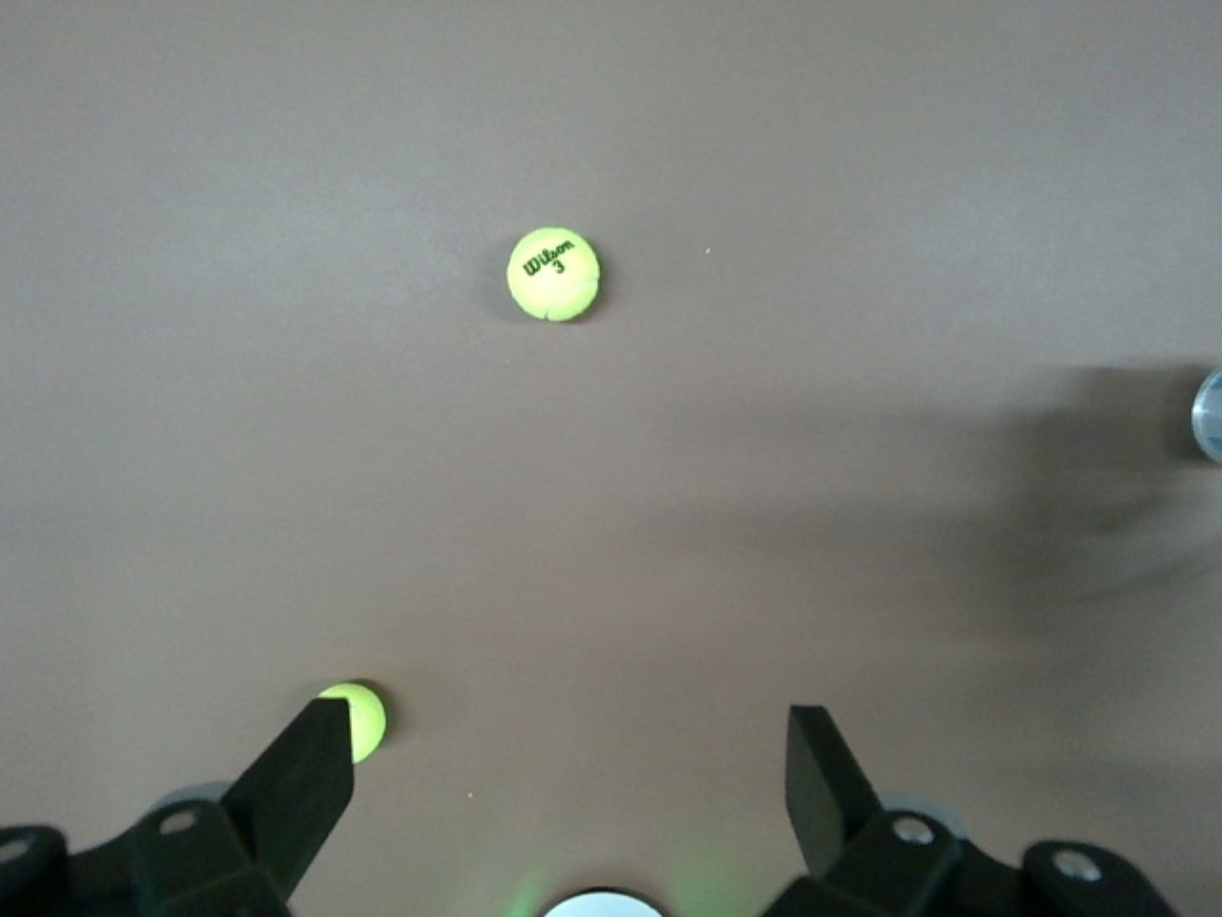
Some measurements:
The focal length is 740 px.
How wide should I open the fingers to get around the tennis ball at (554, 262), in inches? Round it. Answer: 3 in
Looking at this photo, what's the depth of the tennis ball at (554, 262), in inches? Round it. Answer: 21 in
